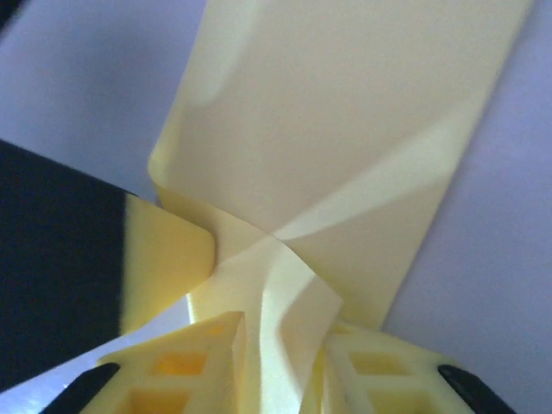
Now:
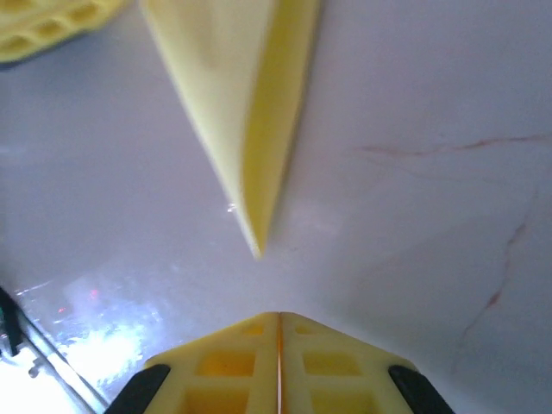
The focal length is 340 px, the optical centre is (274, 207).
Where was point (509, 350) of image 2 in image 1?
out of view
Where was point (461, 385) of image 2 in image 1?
out of view
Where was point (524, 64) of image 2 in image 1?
out of view
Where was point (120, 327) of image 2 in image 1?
out of view
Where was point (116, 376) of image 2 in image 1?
out of view
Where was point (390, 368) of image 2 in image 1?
on the gripper
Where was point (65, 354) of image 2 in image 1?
out of view
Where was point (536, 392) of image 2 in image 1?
out of view
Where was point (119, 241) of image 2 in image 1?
out of view
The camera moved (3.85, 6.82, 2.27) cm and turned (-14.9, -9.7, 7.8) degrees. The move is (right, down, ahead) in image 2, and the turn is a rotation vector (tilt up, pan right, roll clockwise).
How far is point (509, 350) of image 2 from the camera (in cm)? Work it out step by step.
Match in image 1: out of view, so can't triangulate
Estimated depth ≈ 7.5 cm
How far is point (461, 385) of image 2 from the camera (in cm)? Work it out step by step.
Match in image 1: out of view, so can't triangulate
Estimated depth ≈ 8.4 cm
